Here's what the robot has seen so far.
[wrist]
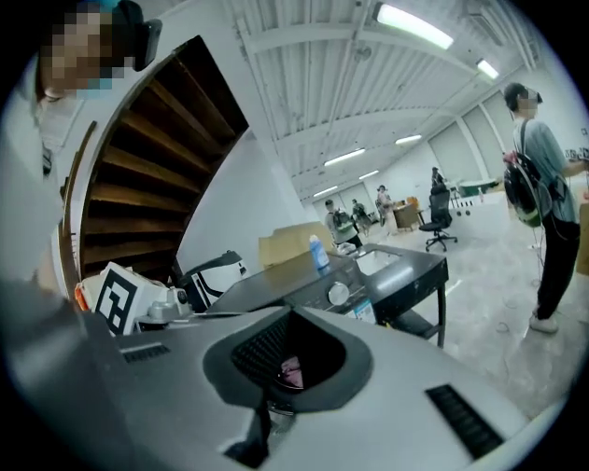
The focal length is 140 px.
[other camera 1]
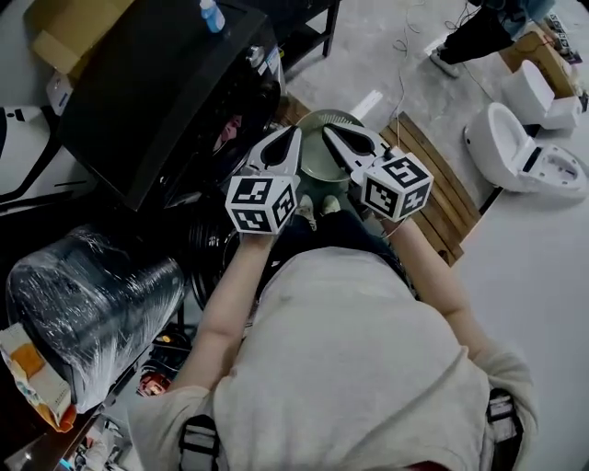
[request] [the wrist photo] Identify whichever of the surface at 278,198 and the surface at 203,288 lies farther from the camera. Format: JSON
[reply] {"answer": "surface at 278,198"}
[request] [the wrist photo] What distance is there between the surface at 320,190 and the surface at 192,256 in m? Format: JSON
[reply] {"answer_m": 4.07}
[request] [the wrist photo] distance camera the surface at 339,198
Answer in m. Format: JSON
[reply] {"answer_m": 4.75}
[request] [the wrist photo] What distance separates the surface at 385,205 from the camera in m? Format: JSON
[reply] {"answer_m": 3.73}
